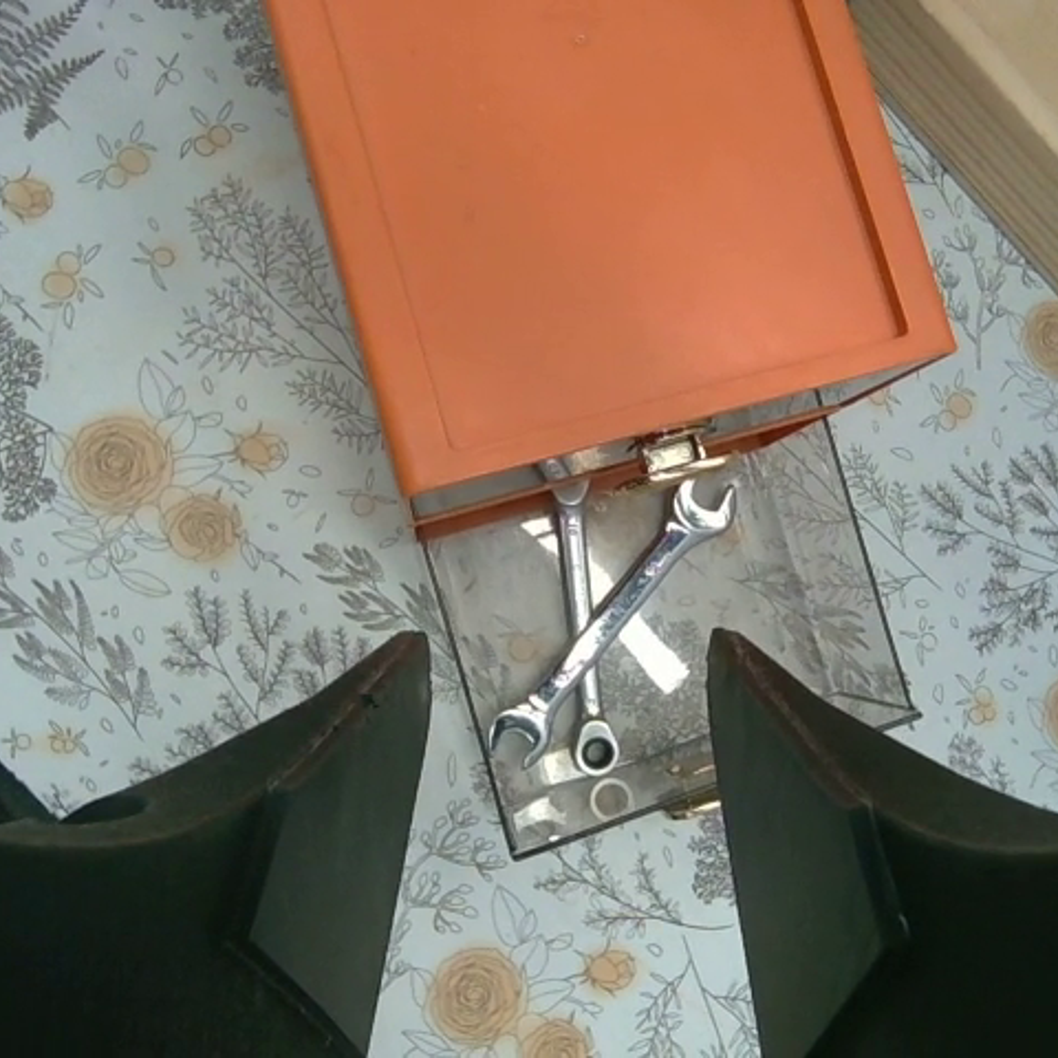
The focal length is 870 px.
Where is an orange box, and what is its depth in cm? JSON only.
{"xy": [622, 219], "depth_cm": 23.6}
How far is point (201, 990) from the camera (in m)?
0.06
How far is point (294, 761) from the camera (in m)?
0.09
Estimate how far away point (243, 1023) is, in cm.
7.1
